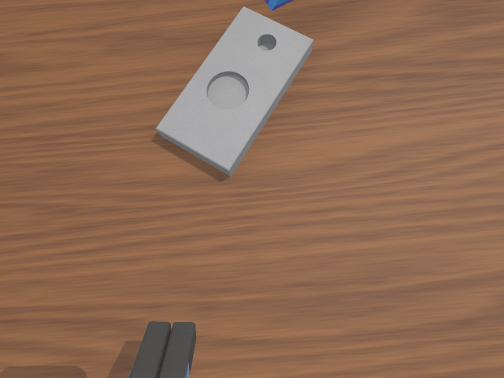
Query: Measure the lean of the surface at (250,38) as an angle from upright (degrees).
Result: 90
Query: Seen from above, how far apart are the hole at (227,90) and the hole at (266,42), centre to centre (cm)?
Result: 3.1
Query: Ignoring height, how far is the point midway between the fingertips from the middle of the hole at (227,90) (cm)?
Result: 10.2
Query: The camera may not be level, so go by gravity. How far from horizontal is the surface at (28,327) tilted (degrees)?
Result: 0
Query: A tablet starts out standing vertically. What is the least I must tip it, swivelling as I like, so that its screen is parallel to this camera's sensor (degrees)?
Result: 75
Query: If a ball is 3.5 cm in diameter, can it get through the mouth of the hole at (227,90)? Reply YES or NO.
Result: NO
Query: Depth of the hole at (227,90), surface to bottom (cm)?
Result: 0.3
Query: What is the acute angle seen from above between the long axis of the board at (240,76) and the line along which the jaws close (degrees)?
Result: 60
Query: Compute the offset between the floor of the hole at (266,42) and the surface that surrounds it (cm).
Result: 0.6
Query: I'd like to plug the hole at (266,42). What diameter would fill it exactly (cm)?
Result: 0.9
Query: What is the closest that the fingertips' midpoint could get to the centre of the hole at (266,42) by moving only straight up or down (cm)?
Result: 13.0
